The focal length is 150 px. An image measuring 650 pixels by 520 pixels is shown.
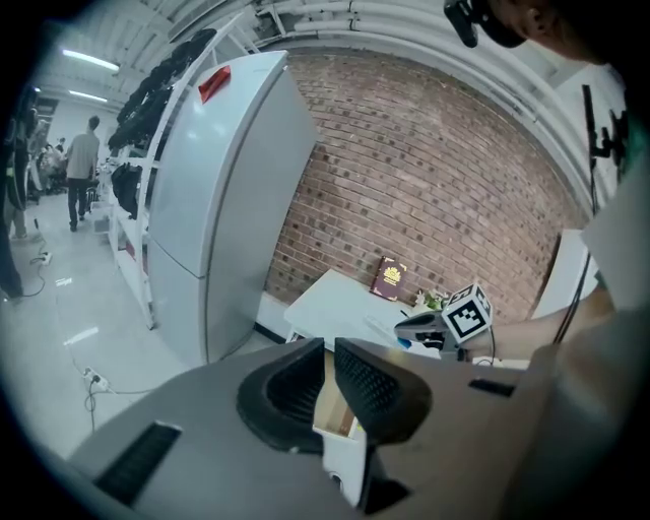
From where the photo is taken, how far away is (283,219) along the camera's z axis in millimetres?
893

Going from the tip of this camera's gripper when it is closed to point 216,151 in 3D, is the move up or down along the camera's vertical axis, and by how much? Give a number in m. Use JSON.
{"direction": "up", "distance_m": 0.381}

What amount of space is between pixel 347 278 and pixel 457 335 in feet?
2.424

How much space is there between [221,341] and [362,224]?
1.082m

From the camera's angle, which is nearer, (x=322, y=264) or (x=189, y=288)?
(x=189, y=288)

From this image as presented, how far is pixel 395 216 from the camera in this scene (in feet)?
2.740

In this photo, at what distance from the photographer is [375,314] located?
0.630m

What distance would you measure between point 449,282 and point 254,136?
4.086ft

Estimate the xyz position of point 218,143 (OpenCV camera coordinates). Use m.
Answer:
(-0.331, -0.354, 0.340)

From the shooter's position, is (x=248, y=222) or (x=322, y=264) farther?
(x=322, y=264)

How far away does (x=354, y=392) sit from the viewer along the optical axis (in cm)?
7.8

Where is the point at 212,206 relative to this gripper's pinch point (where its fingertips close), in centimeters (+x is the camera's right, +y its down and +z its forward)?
(-36.3, -21.8, 28.4)

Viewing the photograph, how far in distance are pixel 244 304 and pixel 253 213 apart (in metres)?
0.558

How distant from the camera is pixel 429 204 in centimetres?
78.0

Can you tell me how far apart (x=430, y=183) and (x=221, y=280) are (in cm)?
120.8

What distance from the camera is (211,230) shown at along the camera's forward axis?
0.427 meters

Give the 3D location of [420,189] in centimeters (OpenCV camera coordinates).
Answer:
(54.7, -41.5, 77.3)

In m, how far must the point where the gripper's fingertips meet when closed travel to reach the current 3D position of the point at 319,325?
0.345

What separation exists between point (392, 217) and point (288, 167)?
632 millimetres

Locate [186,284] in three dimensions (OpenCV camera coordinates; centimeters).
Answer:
(-54.8, 9.7, 46.5)

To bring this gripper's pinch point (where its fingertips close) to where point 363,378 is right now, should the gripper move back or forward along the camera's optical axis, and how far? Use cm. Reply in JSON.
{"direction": "back", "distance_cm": 3.8}

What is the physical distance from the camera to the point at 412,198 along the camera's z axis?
795 mm

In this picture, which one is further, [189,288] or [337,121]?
[337,121]

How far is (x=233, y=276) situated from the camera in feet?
2.131

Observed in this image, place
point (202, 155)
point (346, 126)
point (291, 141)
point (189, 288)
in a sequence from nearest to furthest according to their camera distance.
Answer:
point (202, 155)
point (189, 288)
point (291, 141)
point (346, 126)

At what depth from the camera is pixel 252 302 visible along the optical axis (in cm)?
94.2

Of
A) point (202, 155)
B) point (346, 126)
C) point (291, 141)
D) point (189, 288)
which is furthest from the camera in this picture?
point (346, 126)
